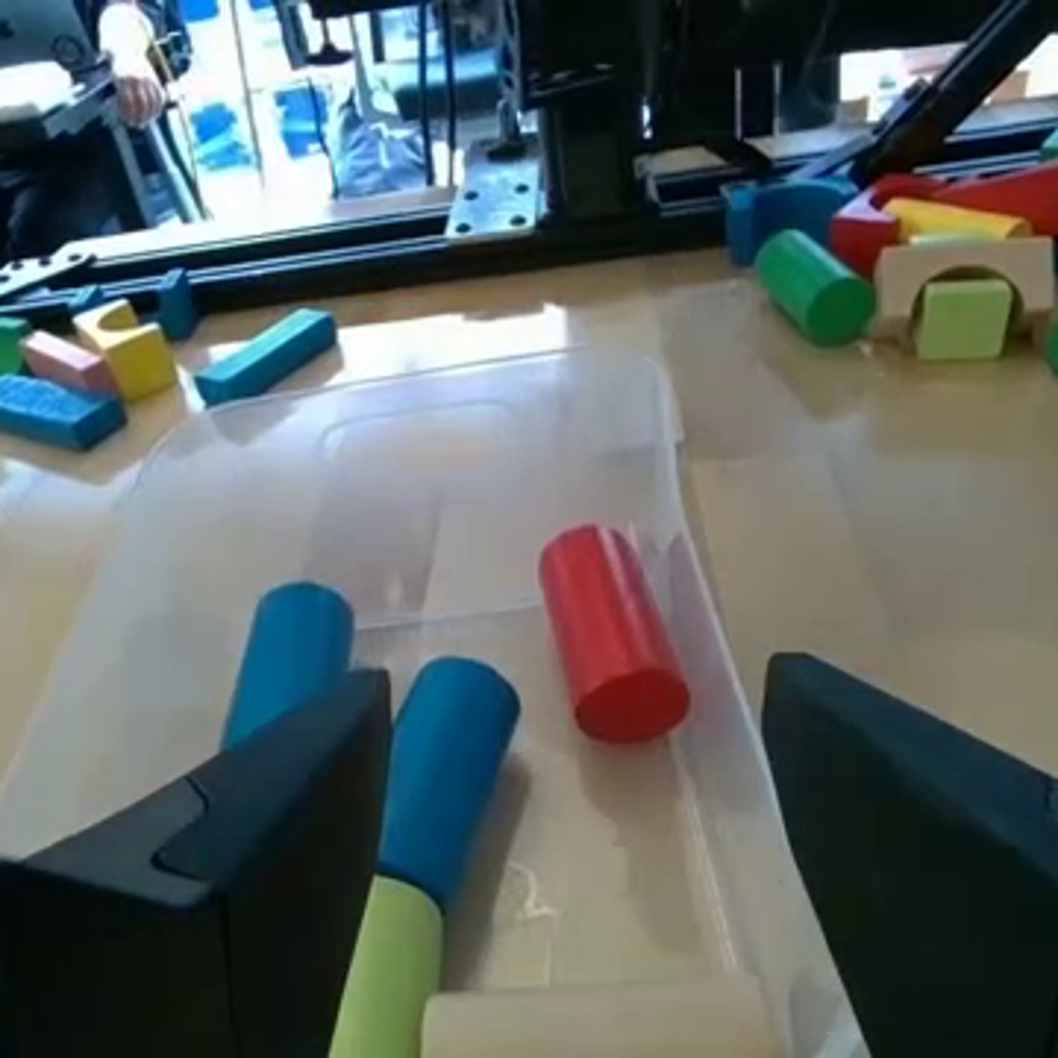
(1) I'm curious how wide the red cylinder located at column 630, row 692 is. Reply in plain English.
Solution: roughly 2.7 cm
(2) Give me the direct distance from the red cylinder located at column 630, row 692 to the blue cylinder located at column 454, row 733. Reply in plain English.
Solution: Close to 4.5 cm.
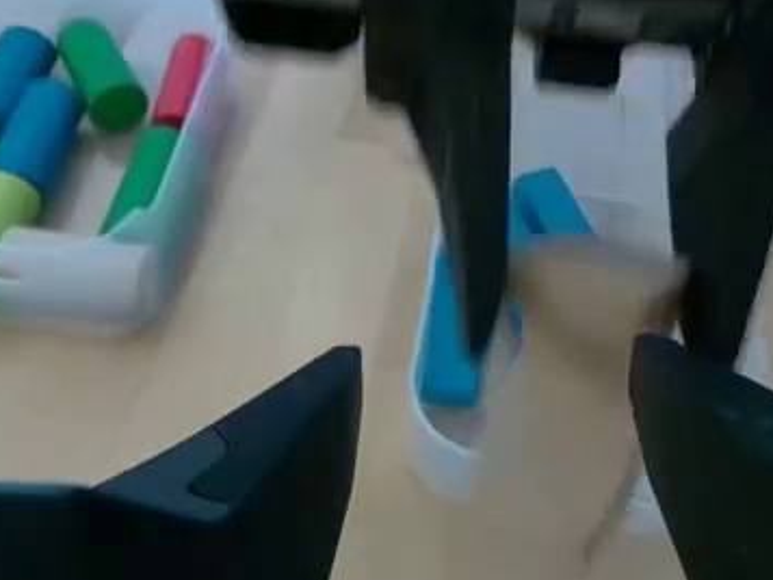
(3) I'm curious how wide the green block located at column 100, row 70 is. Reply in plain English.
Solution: roughly 2.8 cm
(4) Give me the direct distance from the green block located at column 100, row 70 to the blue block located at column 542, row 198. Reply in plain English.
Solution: Close to 23.6 cm.
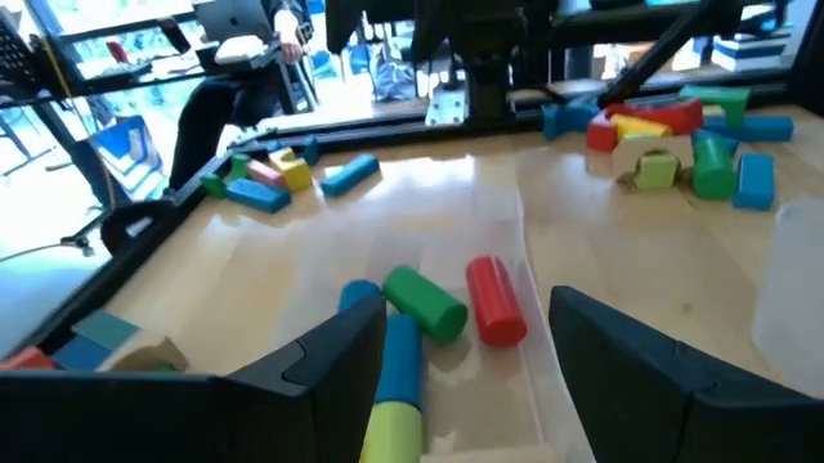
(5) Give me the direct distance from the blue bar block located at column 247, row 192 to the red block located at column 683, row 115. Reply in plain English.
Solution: Close to 47.8 cm.
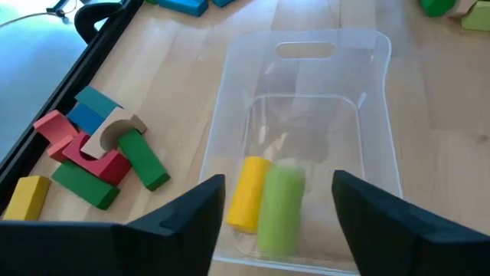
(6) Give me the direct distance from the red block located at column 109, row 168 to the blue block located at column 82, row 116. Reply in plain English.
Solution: Close to 10.3 cm.
